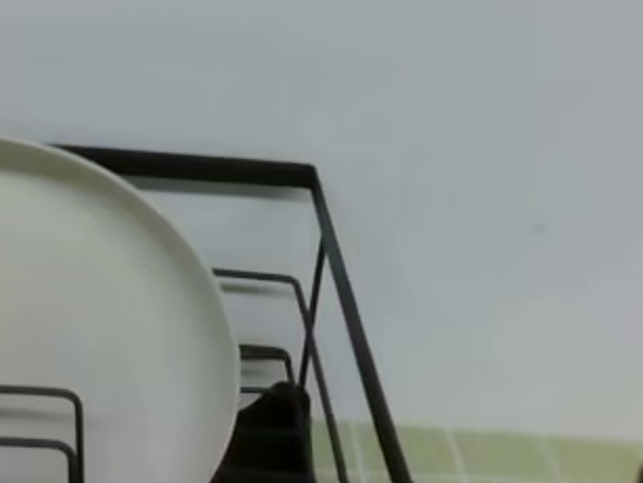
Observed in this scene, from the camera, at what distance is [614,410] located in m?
0.66

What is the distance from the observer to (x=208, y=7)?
506 millimetres

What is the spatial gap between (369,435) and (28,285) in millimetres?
245

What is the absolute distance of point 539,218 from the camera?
23.04 inches

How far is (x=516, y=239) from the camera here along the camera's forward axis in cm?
59.1

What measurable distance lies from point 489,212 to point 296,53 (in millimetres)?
121

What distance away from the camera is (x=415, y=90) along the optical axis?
1.772 ft

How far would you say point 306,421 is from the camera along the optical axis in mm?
570

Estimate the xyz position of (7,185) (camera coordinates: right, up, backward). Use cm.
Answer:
(-10.3, 1.9, -41.1)

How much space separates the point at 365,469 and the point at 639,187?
177 mm

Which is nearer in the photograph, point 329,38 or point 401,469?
point 401,469

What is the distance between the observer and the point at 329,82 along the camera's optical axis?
1.748 feet

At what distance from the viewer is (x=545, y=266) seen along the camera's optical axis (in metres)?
0.60

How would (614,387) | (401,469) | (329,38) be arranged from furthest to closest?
(614,387) > (329,38) > (401,469)

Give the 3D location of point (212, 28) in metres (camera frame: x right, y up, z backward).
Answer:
(-0.044, 0.086, -0.511)

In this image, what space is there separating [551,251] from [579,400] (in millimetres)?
93

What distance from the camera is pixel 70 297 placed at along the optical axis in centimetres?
42.7

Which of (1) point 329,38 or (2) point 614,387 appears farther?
(2) point 614,387

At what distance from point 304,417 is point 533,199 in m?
0.14

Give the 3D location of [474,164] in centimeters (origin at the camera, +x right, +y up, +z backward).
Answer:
(6.6, 3.4, -56.5)

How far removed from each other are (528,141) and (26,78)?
0.711ft

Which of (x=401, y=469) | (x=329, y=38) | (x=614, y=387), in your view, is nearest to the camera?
(x=401, y=469)

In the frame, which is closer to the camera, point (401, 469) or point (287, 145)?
point (401, 469)
